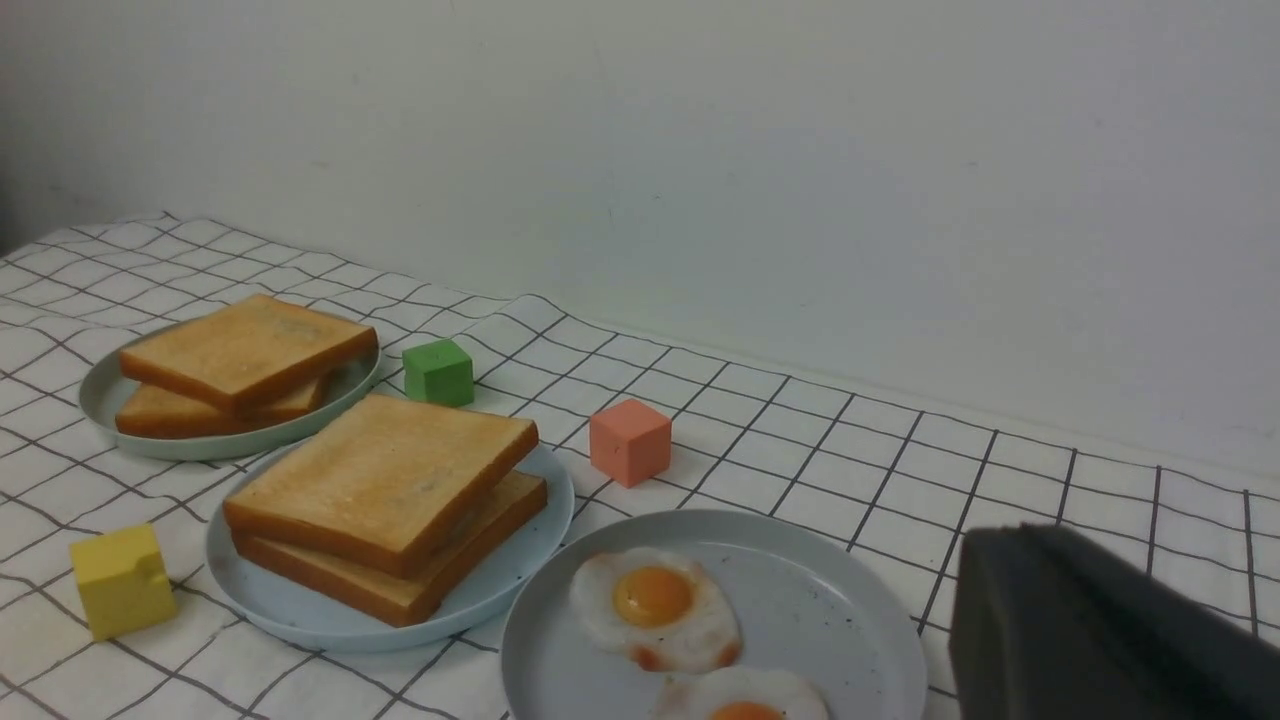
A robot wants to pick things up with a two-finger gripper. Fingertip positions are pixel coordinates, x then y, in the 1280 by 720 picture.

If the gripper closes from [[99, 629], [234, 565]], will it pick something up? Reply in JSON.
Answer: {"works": false, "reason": "blocked"}

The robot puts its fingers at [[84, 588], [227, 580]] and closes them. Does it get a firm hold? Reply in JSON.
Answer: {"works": false, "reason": "blocked"}

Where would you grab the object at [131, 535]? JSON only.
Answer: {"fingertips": [[61, 617], [193, 572]]}

